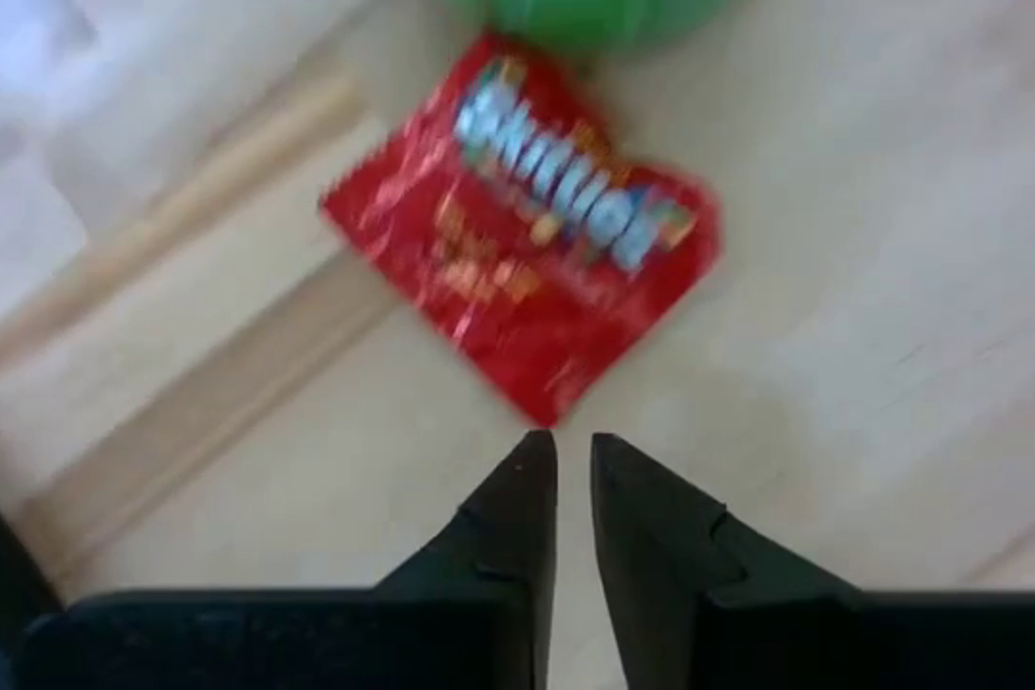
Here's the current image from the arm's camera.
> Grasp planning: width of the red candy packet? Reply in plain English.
79 mm or so.
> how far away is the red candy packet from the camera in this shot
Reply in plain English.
About 152 mm from the camera.
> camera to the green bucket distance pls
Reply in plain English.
141 mm or so.
